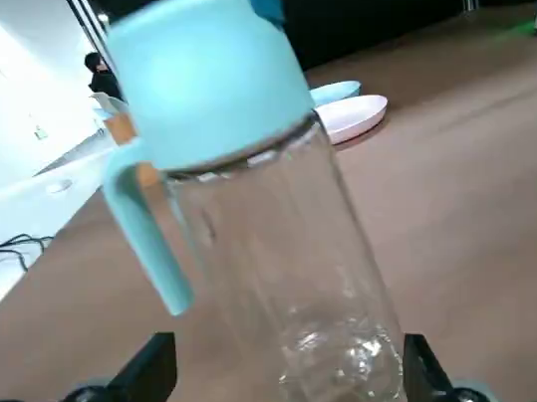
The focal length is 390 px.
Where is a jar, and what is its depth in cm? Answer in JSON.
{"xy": [290, 298], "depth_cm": 15.1}
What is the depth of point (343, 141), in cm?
56.5
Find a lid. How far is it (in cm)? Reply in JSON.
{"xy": [207, 69], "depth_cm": 11.9}
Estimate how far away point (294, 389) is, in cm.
17.2
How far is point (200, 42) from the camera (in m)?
0.118
